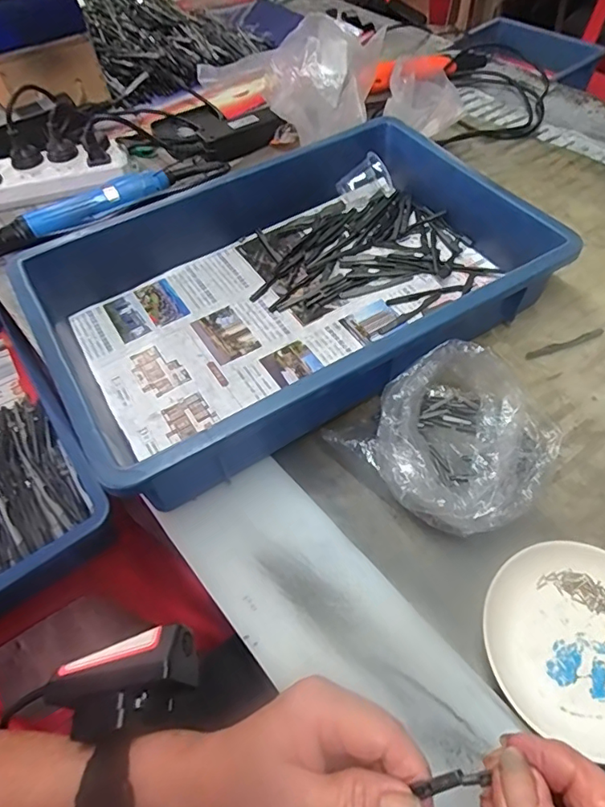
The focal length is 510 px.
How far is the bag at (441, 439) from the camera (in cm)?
38.7
